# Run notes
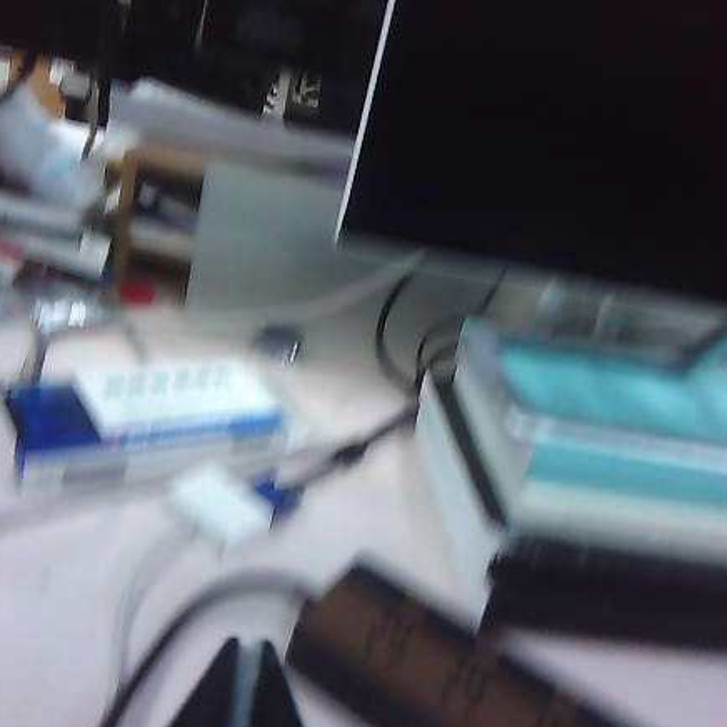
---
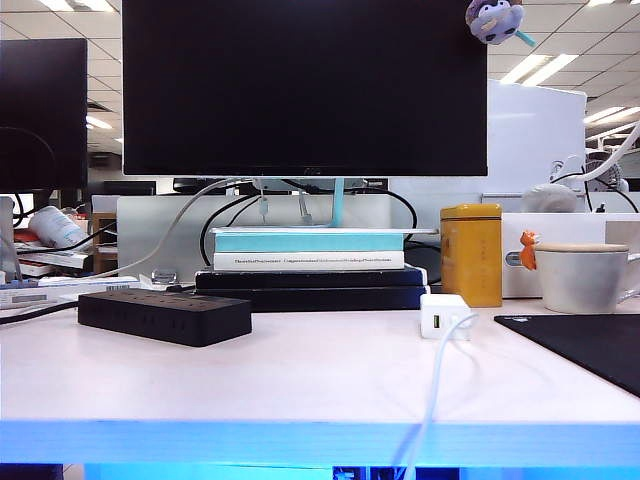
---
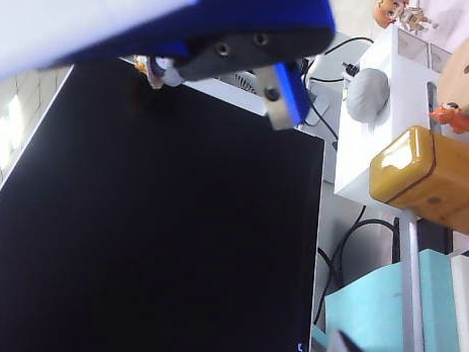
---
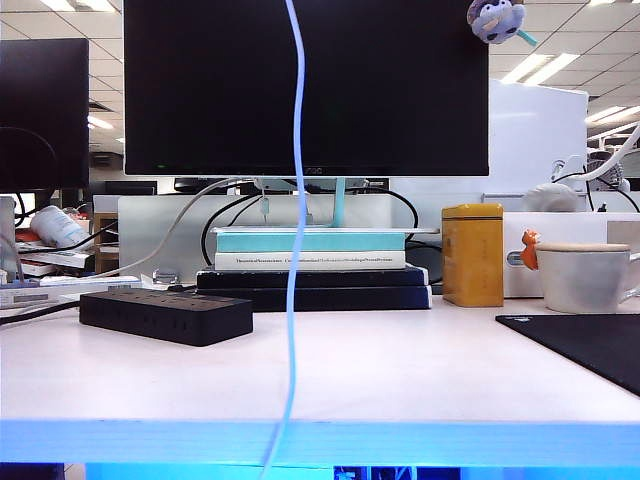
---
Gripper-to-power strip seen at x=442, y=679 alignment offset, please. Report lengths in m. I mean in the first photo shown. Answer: 0.065 m to the right and 0.237 m down in the tool frame.
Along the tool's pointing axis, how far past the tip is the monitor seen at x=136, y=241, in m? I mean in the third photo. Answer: 0.266 m from the fingertips.
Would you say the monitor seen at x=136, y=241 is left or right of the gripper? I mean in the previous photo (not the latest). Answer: That's left.
